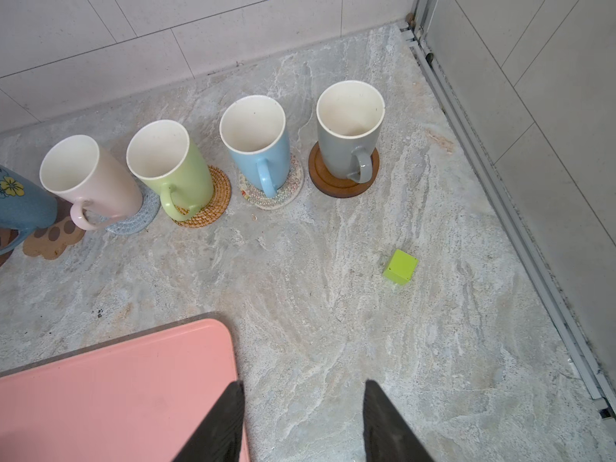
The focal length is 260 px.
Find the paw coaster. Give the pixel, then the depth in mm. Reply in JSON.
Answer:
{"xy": [55, 240], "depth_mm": 415}

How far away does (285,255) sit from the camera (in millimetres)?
378

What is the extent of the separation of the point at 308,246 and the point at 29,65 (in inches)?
21.80

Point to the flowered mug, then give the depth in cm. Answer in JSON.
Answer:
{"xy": [1, 196], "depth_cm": 33.0}

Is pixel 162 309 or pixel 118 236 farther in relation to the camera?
pixel 118 236

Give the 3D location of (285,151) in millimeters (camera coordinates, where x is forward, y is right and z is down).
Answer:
(338, -31, -94)

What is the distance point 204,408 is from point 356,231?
0.972 feet

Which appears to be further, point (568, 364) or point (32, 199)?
point (32, 199)

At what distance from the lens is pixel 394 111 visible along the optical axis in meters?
0.451

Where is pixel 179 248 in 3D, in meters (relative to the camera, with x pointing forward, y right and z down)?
(0.393, -0.200, 0.026)

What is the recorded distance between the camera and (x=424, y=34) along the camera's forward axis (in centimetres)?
54.6

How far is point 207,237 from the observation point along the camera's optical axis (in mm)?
396

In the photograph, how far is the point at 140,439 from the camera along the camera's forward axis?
0.306 metres

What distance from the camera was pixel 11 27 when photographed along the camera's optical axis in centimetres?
39.6

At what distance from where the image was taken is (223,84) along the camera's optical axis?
1.654 feet

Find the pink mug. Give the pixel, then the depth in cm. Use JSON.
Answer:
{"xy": [101, 179], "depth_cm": 33.2}

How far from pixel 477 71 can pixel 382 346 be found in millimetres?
441

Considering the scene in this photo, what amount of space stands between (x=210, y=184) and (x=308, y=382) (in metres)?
0.290

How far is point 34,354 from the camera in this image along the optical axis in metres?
0.358

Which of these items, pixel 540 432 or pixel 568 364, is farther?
pixel 568 364
